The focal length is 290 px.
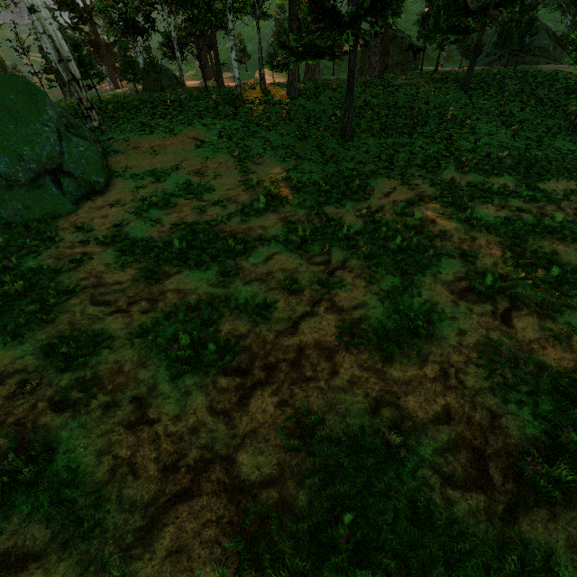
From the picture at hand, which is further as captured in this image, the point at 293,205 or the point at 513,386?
the point at 293,205

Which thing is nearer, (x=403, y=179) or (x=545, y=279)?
(x=545, y=279)

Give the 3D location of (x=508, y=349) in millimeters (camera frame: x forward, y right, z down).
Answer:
(5871, 4468, 1238)

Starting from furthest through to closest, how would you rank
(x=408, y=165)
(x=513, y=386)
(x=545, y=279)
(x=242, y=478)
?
(x=408, y=165), (x=545, y=279), (x=513, y=386), (x=242, y=478)

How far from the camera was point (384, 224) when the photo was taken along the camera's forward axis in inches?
403

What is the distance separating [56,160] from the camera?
12797 millimetres

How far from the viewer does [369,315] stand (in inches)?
273

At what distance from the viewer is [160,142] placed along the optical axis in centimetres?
1603

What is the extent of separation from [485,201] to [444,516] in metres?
11.2

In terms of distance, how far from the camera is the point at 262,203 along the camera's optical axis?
11750 mm

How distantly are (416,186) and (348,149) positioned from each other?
4.65 metres

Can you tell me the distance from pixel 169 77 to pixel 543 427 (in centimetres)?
3698

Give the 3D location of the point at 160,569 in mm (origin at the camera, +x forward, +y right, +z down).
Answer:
(3666, -1621, 3569)

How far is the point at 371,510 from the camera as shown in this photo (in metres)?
4.07

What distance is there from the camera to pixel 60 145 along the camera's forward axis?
1302 centimetres

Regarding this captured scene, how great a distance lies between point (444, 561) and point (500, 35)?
108 feet

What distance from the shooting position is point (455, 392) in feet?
17.4

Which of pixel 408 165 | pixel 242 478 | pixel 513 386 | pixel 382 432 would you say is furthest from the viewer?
pixel 408 165

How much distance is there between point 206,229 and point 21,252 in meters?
5.87

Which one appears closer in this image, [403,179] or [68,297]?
[68,297]

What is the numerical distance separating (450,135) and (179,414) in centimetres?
1857

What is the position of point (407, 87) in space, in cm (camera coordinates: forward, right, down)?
(2070, 851, -1440)

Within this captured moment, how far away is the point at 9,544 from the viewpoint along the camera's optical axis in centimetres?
376
